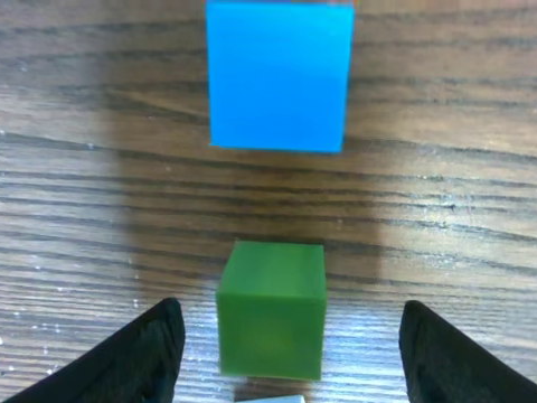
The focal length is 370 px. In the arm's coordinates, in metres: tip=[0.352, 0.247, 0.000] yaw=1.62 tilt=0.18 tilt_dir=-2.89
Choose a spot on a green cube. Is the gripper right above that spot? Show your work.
Green cube: at (272, 294)
Going straight down, the gripper lands at: (290, 318)
Error right in the picture ~ -0.004 m
Error up in the picture ~ 0.014 m
Picture right, in the arm's axes = (cos(yaw), sin(yaw)) = (cos(1.62), sin(1.62)) = (-0.049, 0.999)
Picture up, in the arm's axes = (-sin(yaw), cos(yaw)) = (-0.999, -0.049)
Move = error right * picture right + error up * picture up = -0.004 * (-0.049, 0.999) + 0.014 * (-0.999, -0.049) = (-0.014, -0.005) m
New position = tip + move = (0.352, 0.247) + (-0.014, -0.005) = (0.338, 0.242) m
Distance to move = sqrt((-0.014)**2 + (-0.005)**2) = 0.015 m
Lined up (within 0.02 m)? 0.015 < 0.02, so yes
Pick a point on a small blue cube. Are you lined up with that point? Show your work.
Small blue cube: at (280, 43)
Going straight down, the gripper lands at: (290, 318)
Error right in the picture ~ -0.003 m
Error up in the picture ~ 0.067 m
Picture right, in the arm's axes = (cos(yaw), sin(yaw)) = (cos(1.62), sin(1.62)) = (-0.049, 0.999)
Picture up, in the arm's axes = (-sin(yaw), cos(yaw)) = (-0.999, -0.049)
Move = error right * picture right + error up * picture up = -0.003 * (-0.049, 0.999) + 0.067 * (-0.999, -0.049) = (-0.067, -0.006) m
New position = tip + move = (0.352, 0.247) + (-0.067, -0.006) = (0.285, 0.241) m
Distance to move = sqrt((-0.067)**2 + (-0.006)**2) = 0.067 m
Lined up (within 0.02 m)? 0.067 >= 0.02, so no
